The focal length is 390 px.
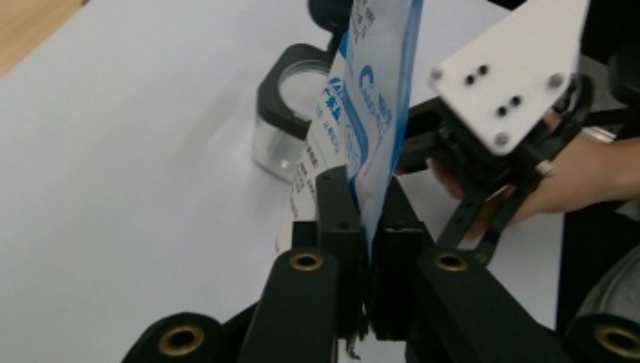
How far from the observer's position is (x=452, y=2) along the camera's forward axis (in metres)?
0.50

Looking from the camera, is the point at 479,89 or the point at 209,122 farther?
the point at 209,122

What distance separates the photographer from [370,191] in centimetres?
9.1

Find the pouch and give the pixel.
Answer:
[361,104]

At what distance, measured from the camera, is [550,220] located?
367mm

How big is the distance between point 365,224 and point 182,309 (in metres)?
0.22

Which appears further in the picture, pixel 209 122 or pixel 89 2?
pixel 89 2

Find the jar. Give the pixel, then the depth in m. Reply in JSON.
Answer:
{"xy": [289, 113], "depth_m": 0.265}

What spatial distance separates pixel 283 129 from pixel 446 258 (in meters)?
0.21

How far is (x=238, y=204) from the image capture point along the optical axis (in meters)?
0.31

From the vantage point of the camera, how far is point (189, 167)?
1.046 feet

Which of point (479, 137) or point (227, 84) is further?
point (227, 84)

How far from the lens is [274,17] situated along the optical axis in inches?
16.82

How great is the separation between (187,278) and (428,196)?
212 mm

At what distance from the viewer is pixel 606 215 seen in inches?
18.54

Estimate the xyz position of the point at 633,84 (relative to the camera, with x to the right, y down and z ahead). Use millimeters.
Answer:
(317, -98, 404)

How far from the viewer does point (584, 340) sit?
57mm

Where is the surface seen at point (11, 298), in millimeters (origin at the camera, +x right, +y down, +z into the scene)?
(-200, 76, 246)

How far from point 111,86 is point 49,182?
0.10 m
